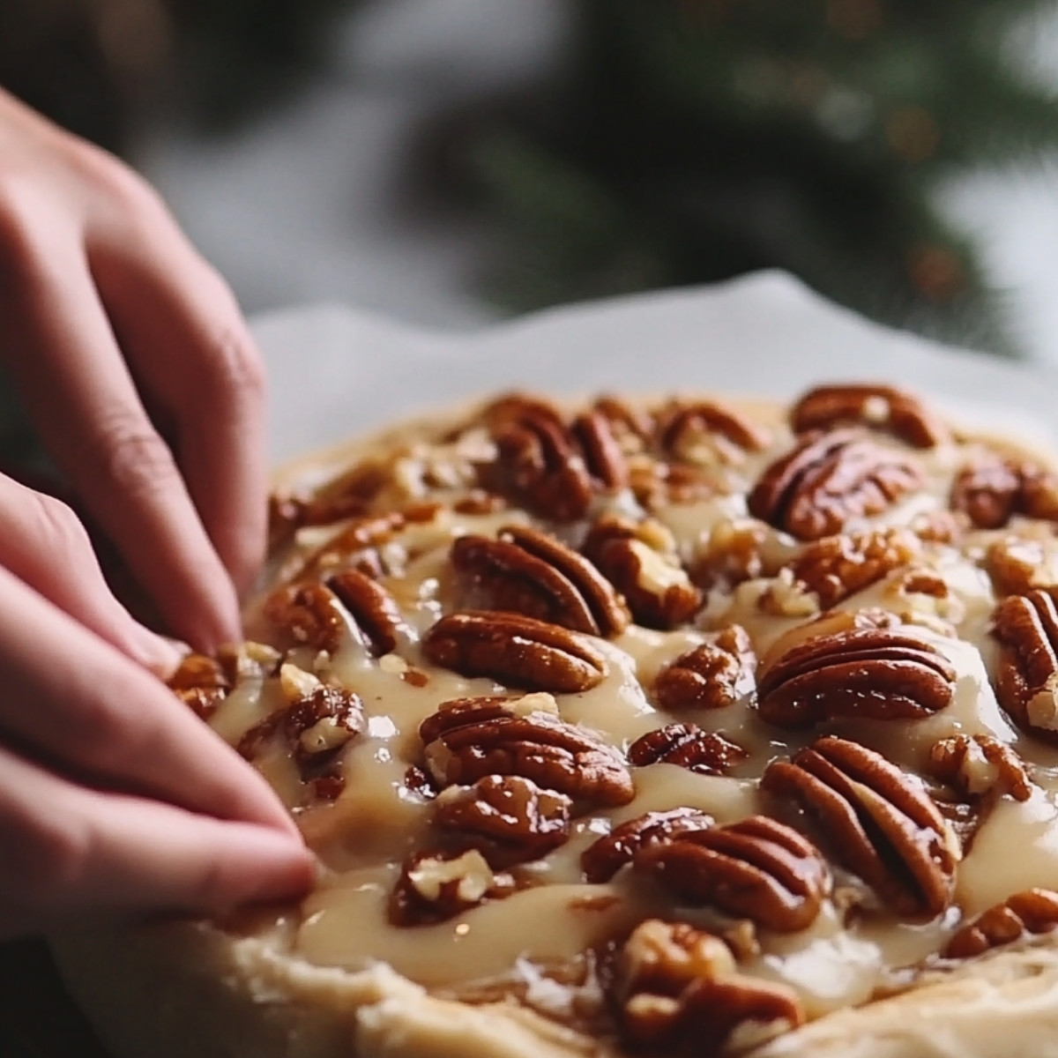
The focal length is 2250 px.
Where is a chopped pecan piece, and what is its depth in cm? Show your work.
Position in the image: (523, 750)
Endpoints: (419, 726), (630, 778)
Span in the image = sqrt((630 - 419)^2 + (778 - 726)^2) = 217 px
Actual span ≈ 3.1 cm
Depth = focal length * actual span / span in the image = 2250 * 3.1 / 217 = 32.1 cm
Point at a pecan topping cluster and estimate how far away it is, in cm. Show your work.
Position in the image: (873, 821)
Endpoints: (797, 753), (951, 895)
Span in the image = sqrt((951 - 797)^2 + (895 - 753)^2) = 209 px
Actual span ≈ 2.8 cm
Depth = focal length * actual span / span in the image = 2250 * 2.8 / 209 = 30.1 cm
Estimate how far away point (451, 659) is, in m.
0.34
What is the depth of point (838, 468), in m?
0.38
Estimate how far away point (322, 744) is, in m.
0.32
